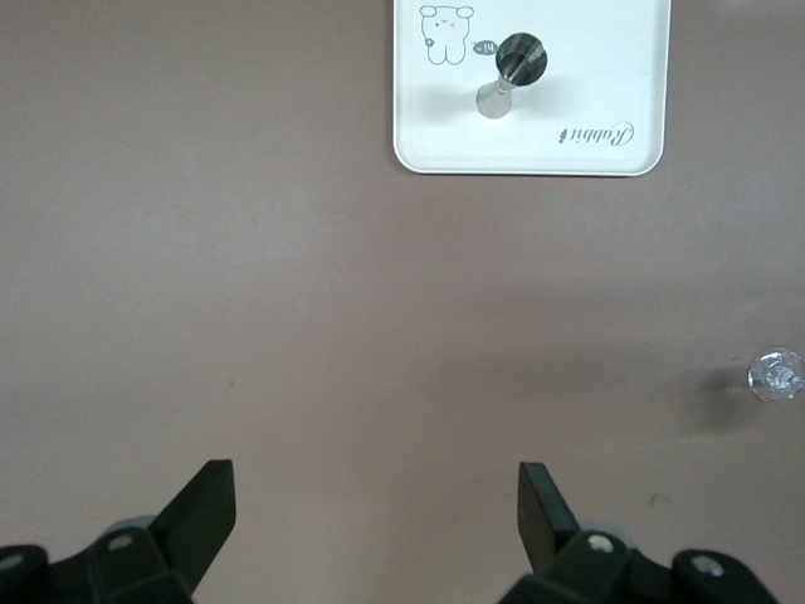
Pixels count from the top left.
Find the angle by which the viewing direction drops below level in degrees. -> 85 deg
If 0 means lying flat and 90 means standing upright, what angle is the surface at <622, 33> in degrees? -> 0 deg
